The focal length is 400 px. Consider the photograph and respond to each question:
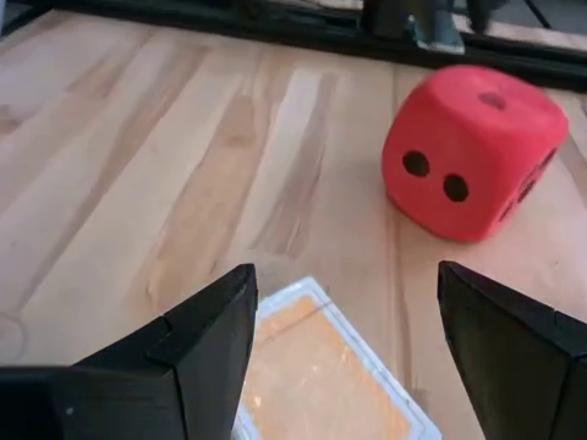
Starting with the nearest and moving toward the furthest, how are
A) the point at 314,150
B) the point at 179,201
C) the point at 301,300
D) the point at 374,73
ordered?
the point at 301,300 < the point at 179,201 < the point at 314,150 < the point at 374,73

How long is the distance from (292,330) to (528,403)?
11.7 cm

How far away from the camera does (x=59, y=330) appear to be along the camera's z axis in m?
0.196

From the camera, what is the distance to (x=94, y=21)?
0.431m

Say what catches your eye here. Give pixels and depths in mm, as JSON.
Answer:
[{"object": "red dotted die", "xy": [472, 147], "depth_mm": 200}, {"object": "orange picture card", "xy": [308, 379], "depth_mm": 166}]

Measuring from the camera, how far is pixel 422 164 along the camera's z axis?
0.747ft

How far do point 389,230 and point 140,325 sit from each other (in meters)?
0.153

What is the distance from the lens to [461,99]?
0.679ft

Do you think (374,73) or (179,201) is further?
(374,73)

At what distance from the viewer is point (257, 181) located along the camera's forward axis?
0.901ft

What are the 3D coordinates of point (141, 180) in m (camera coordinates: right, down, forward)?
(-0.100, -0.026, 0.268)

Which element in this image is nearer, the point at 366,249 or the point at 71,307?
the point at 71,307

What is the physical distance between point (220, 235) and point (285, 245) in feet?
0.128

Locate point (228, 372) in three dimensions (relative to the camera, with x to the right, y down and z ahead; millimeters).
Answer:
(-13, 31, 82)

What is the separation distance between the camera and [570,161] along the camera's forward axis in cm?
31.5

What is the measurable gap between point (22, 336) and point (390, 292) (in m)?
0.184

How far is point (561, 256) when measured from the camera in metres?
0.244

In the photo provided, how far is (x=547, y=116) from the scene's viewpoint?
0.665ft
